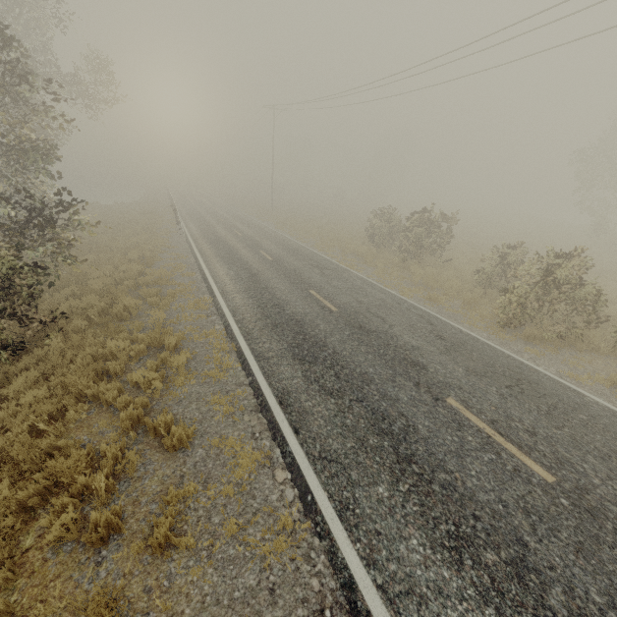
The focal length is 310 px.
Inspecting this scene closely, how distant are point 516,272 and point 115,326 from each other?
13.9 m

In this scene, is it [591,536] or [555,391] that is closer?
[591,536]

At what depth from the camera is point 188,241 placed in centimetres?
2165

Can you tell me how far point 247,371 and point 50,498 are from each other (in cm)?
414

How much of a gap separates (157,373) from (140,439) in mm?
1651

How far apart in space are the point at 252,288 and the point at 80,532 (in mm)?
9678

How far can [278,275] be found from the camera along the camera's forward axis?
14.8 metres

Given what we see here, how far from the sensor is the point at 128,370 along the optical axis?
781cm

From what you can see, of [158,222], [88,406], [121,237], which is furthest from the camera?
[158,222]

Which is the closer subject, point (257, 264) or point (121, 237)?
point (257, 264)

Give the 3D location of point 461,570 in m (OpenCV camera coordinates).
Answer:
(1.92, 3.30, 3.96)

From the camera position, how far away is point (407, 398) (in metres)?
6.96

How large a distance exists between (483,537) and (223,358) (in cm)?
650

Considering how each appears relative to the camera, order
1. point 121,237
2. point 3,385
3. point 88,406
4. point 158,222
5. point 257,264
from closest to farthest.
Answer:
point 88,406
point 3,385
point 257,264
point 121,237
point 158,222

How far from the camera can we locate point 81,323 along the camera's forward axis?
32.5ft

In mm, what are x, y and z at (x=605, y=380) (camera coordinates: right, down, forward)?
(8031, 1952, 8498)

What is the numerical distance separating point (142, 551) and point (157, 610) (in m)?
0.76

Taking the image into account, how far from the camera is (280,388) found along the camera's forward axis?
7.19 meters

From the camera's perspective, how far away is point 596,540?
4324 millimetres

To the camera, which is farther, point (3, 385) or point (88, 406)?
point (3, 385)

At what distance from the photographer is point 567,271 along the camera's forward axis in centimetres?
955
